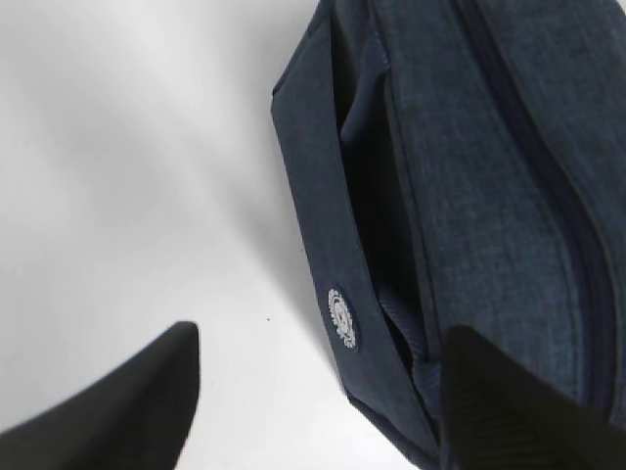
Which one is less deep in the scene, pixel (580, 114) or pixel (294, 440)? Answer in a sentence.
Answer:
Measured from the camera, the closer of pixel (580, 114) and pixel (294, 440) is pixel (580, 114).
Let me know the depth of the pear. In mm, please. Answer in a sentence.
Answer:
This photo doesn't show any pear.
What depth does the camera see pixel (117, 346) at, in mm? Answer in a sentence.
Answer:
Seen from the camera, pixel (117, 346) lies at a depth of 306 mm.
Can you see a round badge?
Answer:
Yes.
